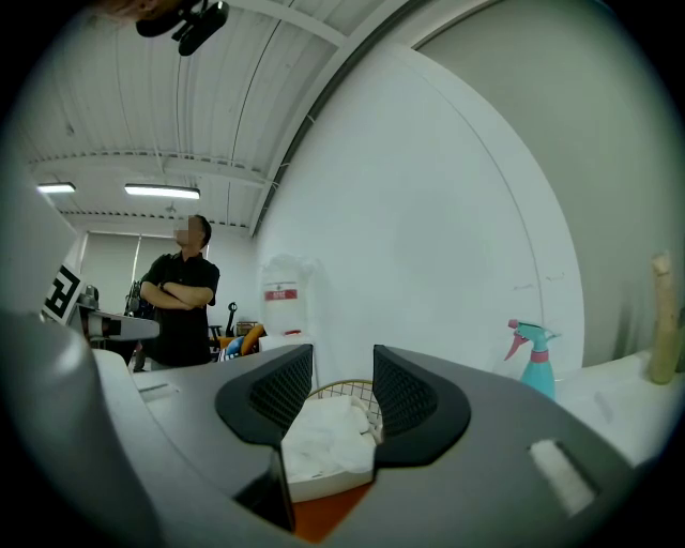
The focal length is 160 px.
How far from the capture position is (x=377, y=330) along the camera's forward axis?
0.53 metres

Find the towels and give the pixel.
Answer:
(326, 434)

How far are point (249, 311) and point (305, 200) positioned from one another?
2.87 meters

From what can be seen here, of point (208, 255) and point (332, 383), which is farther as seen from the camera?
point (208, 255)

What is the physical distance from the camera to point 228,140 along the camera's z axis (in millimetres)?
1363

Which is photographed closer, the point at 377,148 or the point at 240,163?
the point at 377,148

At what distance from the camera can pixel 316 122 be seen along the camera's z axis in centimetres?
125.1

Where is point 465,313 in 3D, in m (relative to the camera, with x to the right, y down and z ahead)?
(0.283, 0.108, 0.319)

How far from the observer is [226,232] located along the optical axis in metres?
3.17

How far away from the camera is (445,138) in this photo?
359 mm

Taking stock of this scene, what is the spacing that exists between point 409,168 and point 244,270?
3621 millimetres

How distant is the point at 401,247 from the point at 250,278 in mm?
3498

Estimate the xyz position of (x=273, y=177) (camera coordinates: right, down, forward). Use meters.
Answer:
(-0.940, -1.199, 1.895)

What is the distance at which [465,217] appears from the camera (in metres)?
0.33

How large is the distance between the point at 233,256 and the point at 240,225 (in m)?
0.77

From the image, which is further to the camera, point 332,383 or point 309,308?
point 309,308

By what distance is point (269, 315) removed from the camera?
85.4cm

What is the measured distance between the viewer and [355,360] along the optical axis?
593mm
